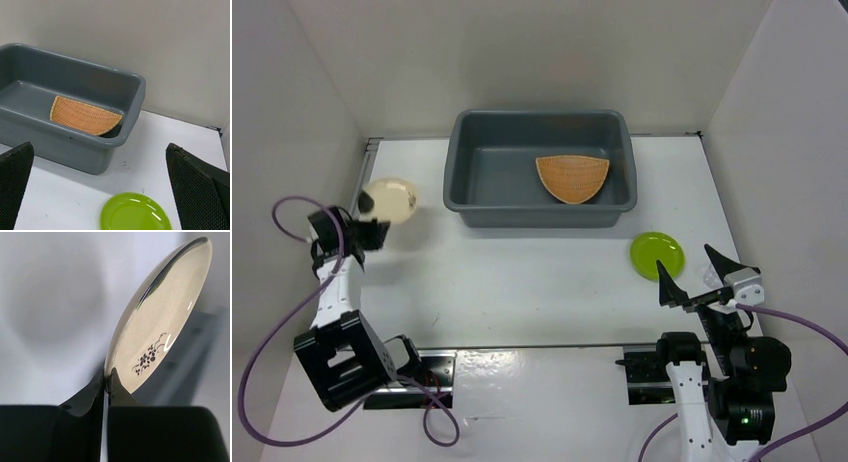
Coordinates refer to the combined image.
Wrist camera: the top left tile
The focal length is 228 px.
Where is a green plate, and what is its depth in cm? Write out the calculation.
Pixel: (135, 226)
Edge pixels: (99, 225), (170, 225)
Size in pixels = 170 - 99 = 71 px
Real size: about 15.2 cm
Depth = focal length * real size / size in pixels = 228 * 15.2 / 71 = 48.8 cm
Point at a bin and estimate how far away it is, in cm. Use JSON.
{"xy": [129, 129], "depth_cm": 50.7}
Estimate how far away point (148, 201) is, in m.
0.52
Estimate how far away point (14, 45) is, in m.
0.79
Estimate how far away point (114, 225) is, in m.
0.47
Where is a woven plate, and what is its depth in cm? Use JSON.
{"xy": [84, 116], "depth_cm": 71.7}
